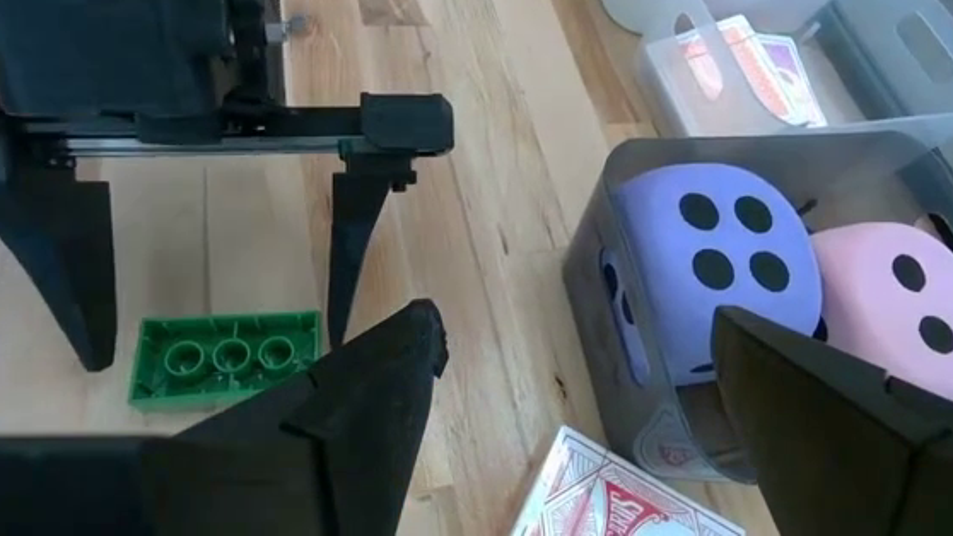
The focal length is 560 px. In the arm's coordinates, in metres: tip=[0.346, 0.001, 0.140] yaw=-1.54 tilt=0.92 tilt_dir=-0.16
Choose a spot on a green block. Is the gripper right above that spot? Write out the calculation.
Green block: at (210, 359)
Spot straight below the gripper: (461, 452)
Gap right in the picture ≈ -0.101 m
Gap up in the picture ≈ 0.026 m
Picture right, in the arm's axes = (cos(yaw), sin(yaw)) = (cos(-1.54), sin(-1.54)) = (0.031, -1.000)
Picture up, in the arm's axes = (-sin(yaw), cos(yaw)) = (1.000, 0.031)
Move = gap right * picture right + gap up * picture up = -0.101 * (0.031, -1.000) + 0.026 * (1.000, 0.031) = (0.023, 0.102) m
Goal = tip + move = (0.346, 0.001) + (0.023, 0.102) = (0.369, 0.103) m
Distance to move = sqrt(0.023^2 + 0.102^2) = 0.105 m
Lined up (within 0.02 m)? 0.105 >= 0.02, so no
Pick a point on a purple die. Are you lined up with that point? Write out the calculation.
Purple die: at (719, 244)
Spot straight below the gripper: (461, 452)
Gap right in the picture ≈ 0.085 m
Gap up in the picture ≈ 0.067 m
Picture right, in the arm's axes = (cos(yaw), sin(yaw)) = (cos(-1.54), sin(-1.54)) = (0.031, -1.000)
Picture up, in the arm's axes = (-sin(yaw), cos(yaw)) = (1.000, 0.031)
Move = gap right * picture right + gap up * picture up = 0.085 * (0.031, -1.000) + 0.067 * (1.000, 0.031) = (0.070, -0.083) m
Goal = tip + move = (0.346, 0.001) + (0.070, -0.083) = (0.416, -0.082) m
Distance to move = sqrt(0.070^2 + (-0.083)^2) = 0.109 m
Lined up (within 0.02 m)? 0.109 >= 0.02, so no
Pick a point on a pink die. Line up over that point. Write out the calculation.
Pink die: at (909, 316)
Spot straight below the gripper: (461, 452)
Gap right in the picture ≈ 0.169 m
Gap up in the picture ≈ 0.046 m
Picture right, in the arm's axes = (cos(yaw), sin(yaw)) = (cos(-1.54), sin(-1.54)) = (0.031, -1.000)
Picture up, in the arm's axes = (-sin(yaw), cos(yaw)) = (1.000, 0.031)
Move = gap right * picture right + gap up * picture up = 0.169 * (0.031, -1.000) + 0.046 * (1.000, 0.031) = (0.051, -0.168) m
Goal = tip + move = (0.346, 0.001) + (0.051, -0.168) = (0.397, -0.167) m
Distance to move = sqrt(0.051^2 + (-0.168)^2) = 0.176 m
Lined up already (within 0.02 m)? 0.176 >= 0.02, so no
